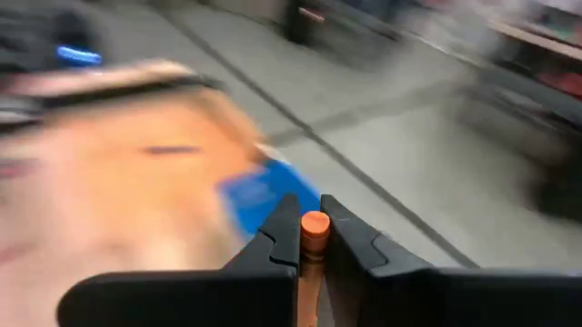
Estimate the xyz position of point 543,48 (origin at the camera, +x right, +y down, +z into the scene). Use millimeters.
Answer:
(1850, -824, 2139)

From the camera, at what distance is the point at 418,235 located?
155.6cm

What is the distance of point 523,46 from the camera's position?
2.235m

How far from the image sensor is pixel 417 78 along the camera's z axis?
3324 mm

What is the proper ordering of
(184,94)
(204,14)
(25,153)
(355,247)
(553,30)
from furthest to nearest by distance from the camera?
(204,14) > (553,30) > (184,94) > (25,153) > (355,247)

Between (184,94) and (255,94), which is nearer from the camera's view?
(184,94)

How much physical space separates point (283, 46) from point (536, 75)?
236.4 centimetres

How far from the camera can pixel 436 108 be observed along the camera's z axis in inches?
109.83

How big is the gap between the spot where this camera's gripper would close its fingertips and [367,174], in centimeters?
183.1

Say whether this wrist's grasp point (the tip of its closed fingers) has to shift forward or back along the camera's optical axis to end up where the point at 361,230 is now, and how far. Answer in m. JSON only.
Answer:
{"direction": "back", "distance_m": 0.032}

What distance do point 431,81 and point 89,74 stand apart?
3445mm

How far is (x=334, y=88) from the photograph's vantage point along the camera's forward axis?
108.87 inches

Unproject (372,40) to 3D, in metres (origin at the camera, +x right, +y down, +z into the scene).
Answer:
(1.031, -1.515, 3.690)

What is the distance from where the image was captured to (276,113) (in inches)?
88.29

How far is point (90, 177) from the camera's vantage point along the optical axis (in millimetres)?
428

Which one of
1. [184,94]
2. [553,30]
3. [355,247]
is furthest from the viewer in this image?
[553,30]

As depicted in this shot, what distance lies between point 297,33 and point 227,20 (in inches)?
39.74

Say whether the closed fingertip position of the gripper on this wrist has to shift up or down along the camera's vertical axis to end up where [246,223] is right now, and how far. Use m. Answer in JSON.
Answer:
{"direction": "down", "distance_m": 0.068}

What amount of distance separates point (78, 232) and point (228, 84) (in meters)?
2.259

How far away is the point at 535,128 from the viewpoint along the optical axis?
2607 mm

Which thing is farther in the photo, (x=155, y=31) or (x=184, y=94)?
(x=155, y=31)

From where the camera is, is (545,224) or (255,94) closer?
(545,224)

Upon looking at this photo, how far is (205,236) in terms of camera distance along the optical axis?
0.388 m

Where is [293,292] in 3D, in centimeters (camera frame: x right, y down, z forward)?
(0.0, 1.5, 3.4)

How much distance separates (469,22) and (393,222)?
11.443 ft

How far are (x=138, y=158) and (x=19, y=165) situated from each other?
15.5 cm

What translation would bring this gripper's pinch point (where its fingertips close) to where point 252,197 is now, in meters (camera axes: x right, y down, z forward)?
(-0.065, 0.033, 0.318)
